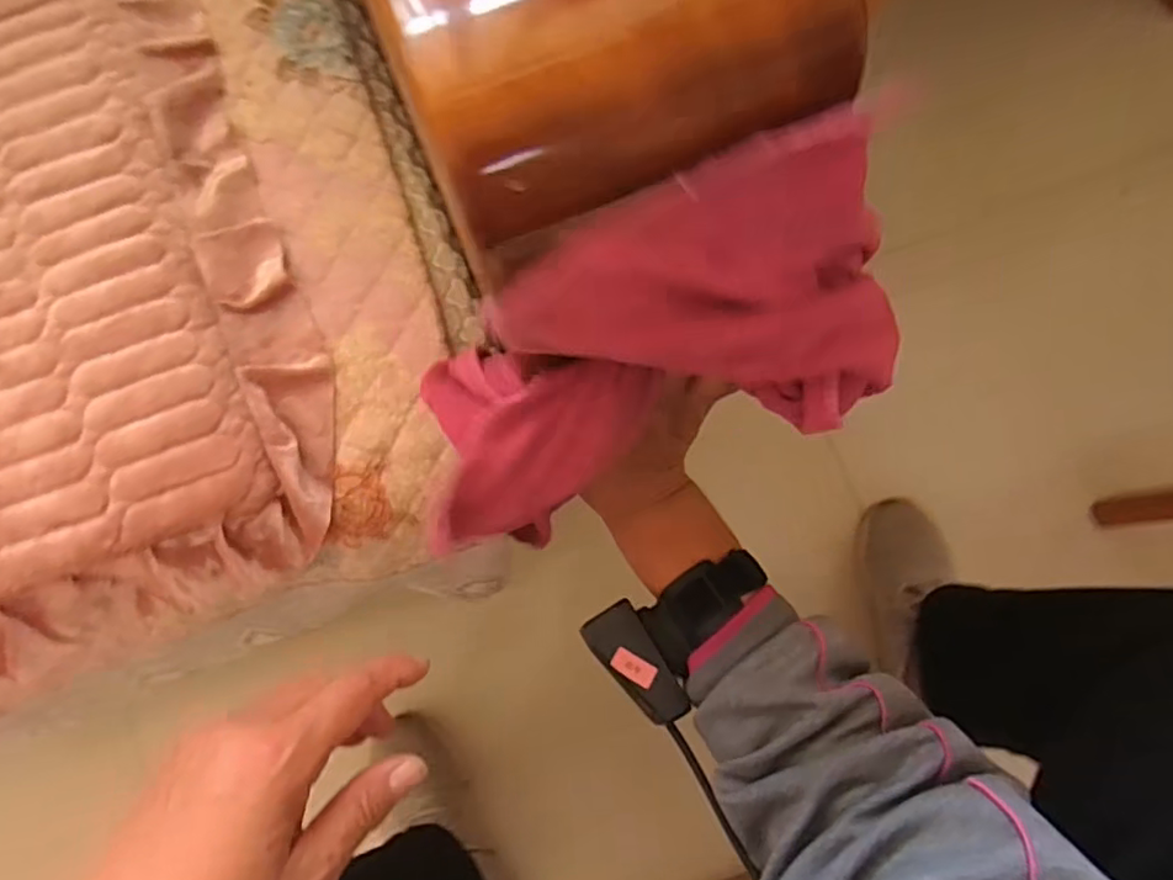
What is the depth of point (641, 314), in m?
0.241
